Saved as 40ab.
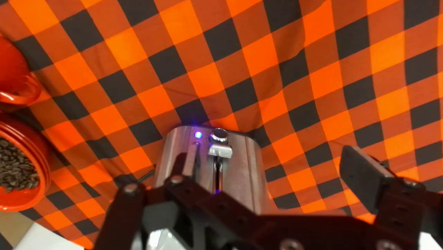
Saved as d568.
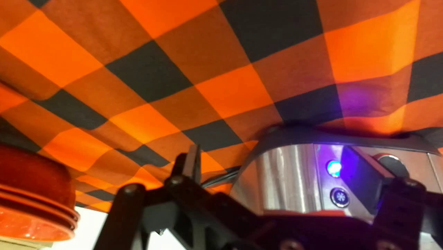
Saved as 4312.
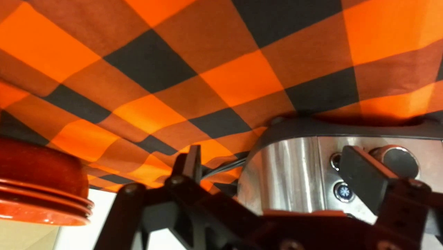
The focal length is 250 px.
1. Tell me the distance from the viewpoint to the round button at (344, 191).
5.8in, roughly.
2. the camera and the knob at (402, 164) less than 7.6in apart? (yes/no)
Yes.
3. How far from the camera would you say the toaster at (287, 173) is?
Approximately 6.3in.
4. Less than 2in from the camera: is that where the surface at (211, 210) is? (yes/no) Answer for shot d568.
No.
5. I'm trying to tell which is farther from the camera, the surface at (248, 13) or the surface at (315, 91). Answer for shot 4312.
The farther one is the surface at (315, 91).
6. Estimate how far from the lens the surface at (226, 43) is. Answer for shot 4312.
Somewhere near 4.9in.
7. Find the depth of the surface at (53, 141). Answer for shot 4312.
Looks like 8.4in.
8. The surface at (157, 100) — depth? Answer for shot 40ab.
Roughly 14.1in.
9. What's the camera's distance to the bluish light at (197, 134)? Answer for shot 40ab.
Its depth is about 13.5in.
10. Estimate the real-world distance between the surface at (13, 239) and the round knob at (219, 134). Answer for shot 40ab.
roughly 32.9in
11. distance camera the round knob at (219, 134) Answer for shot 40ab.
It's 13.2in away.
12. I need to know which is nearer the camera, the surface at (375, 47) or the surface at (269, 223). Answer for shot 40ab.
the surface at (269, 223)
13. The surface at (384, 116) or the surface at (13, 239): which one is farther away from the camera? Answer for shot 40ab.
I think the surface at (13, 239).
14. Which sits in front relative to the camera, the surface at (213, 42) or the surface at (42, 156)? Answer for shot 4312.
The surface at (213, 42) is closer to the camera.
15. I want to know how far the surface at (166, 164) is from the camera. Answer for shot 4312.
I'd estimate 10.9in.
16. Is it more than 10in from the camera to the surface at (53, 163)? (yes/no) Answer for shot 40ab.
Yes.
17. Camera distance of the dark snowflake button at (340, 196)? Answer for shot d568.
It's about 5.9in away.
